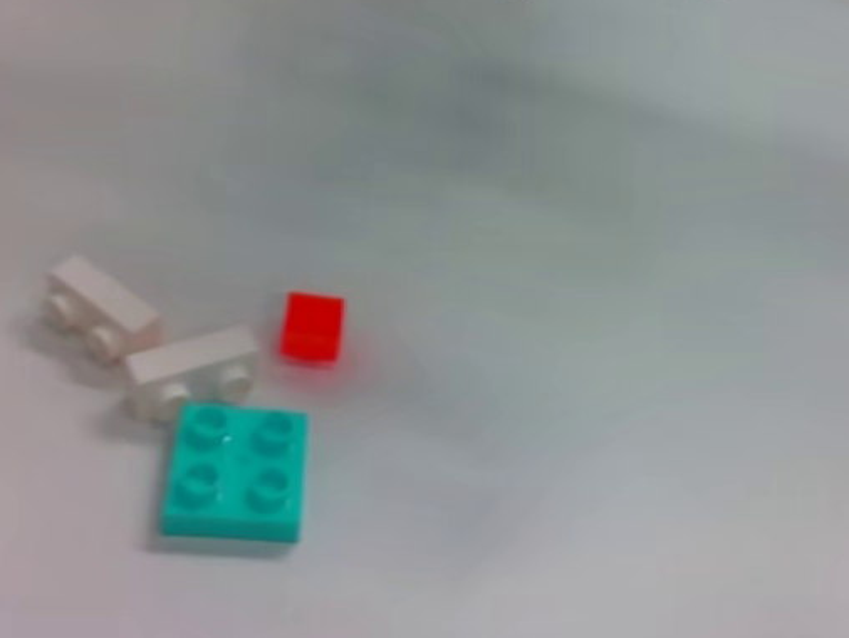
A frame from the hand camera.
In physical terms, which is narrower: the small red block at column 312, row 319 or the teal block at column 234, row 481?
Answer: The small red block.
The small red block at column 312, row 319 stays where it is. Does the teal block at column 234, row 481 need to move up or down in the image to get there?
Answer: Up.
